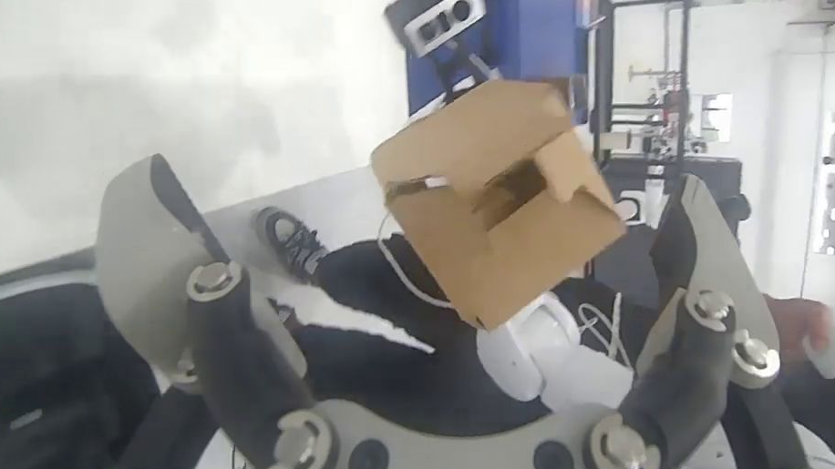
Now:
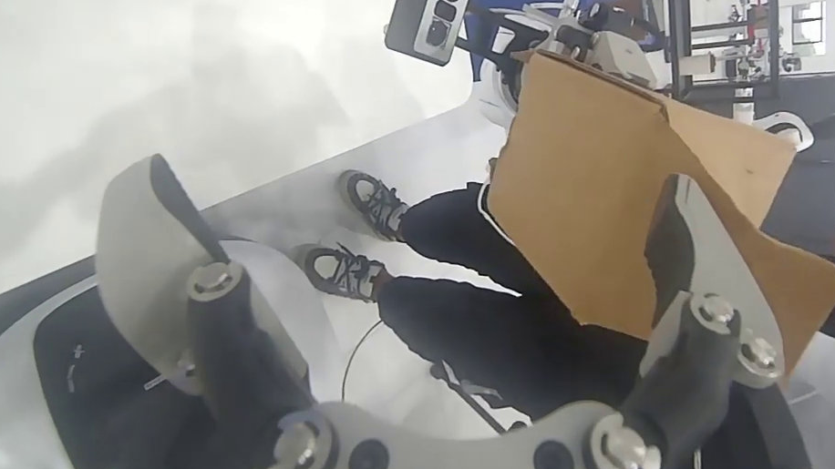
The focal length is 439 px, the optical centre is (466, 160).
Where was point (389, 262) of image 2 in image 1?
[300, 308]
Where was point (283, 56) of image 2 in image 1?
[226, 94]
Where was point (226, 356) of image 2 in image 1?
on the gripper
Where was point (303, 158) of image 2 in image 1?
[231, 194]
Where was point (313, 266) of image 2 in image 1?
hidden
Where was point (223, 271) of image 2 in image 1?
on the gripper
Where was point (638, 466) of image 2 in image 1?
on the gripper
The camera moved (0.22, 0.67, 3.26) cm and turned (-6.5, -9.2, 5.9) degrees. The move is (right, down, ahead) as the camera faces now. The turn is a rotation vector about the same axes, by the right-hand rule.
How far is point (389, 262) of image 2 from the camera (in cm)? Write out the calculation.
Same point in image 1: (300, 308)
Lens distortion: small
With the camera's turn undone = (300, 308) rotated by (6.5, 9.2, -5.9) degrees = (393, 261)
Parallax in x = 393 - 389 = 4 px, too small to triangulate
Estimated depth ≈ 147.8 cm
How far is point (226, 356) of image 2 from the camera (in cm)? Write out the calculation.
Same point in image 1: it moves with the camera, so can't triangulate
Estimated depth ≈ 6.5 cm
